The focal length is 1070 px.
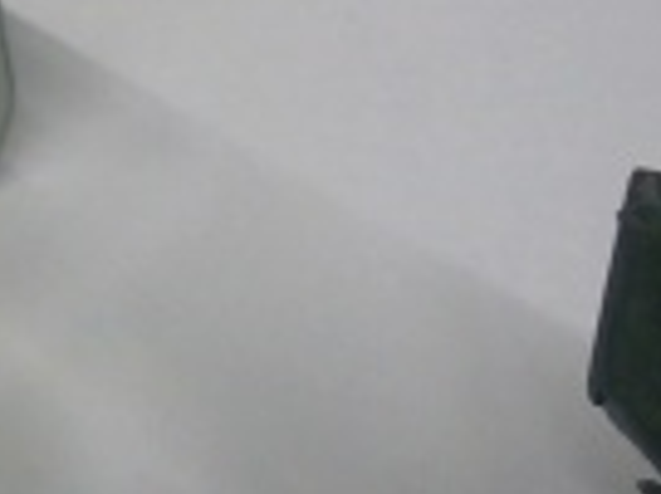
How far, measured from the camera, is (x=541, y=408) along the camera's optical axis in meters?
0.151

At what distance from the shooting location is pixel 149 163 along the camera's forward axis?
173mm

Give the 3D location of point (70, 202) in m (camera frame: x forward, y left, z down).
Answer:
(0.166, 0.041, -0.007)

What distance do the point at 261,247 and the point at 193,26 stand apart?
53 millimetres

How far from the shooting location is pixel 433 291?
0.162 metres

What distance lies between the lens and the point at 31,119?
0.178 meters

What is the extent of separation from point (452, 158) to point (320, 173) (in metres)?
0.021

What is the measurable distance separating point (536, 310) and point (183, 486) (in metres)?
0.056

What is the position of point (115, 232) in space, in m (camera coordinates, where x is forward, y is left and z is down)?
(0.163, 0.033, -0.002)

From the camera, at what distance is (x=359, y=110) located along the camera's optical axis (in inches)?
7.24

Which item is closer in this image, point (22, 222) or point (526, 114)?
point (22, 222)

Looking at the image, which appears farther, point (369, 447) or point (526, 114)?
point (526, 114)

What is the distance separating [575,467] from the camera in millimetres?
147

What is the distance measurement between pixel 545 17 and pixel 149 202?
0.082 metres

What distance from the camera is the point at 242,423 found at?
14.5cm

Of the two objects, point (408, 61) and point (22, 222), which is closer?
point (22, 222)

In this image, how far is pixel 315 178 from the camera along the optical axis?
174mm

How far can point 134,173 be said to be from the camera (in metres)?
0.171

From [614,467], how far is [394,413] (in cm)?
2.7

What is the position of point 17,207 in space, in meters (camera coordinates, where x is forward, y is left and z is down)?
(0.165, 0.050, -0.006)

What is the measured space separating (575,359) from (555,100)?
51 mm
